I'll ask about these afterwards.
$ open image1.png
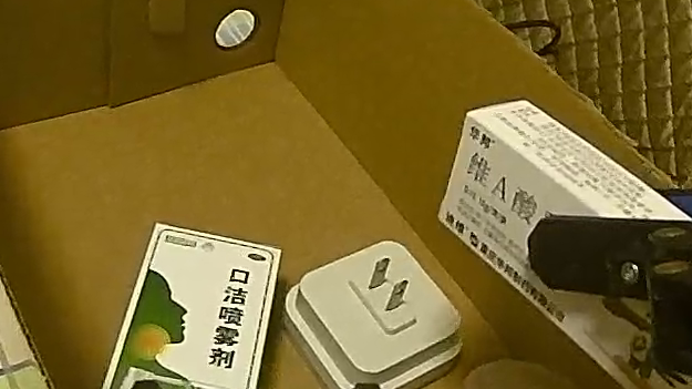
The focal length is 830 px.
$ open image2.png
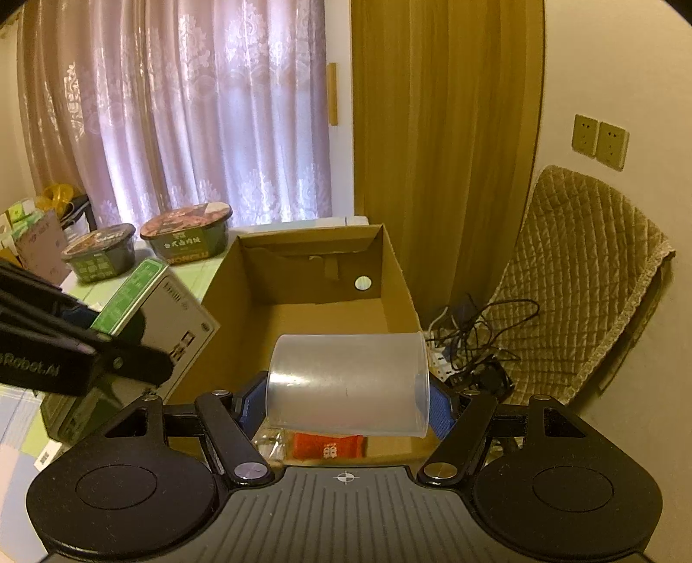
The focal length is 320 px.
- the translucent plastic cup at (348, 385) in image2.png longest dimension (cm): 6.4
